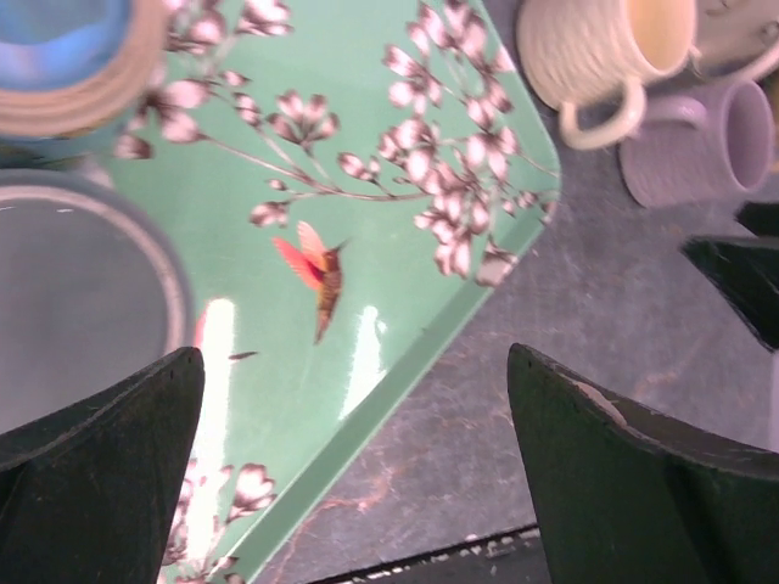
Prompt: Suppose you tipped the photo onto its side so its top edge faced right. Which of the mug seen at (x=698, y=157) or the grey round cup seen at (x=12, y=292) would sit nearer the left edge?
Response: the grey round cup

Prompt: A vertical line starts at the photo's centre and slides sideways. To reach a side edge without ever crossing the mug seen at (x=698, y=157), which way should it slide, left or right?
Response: left

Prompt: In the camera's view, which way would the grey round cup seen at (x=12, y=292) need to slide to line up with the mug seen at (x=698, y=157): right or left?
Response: right

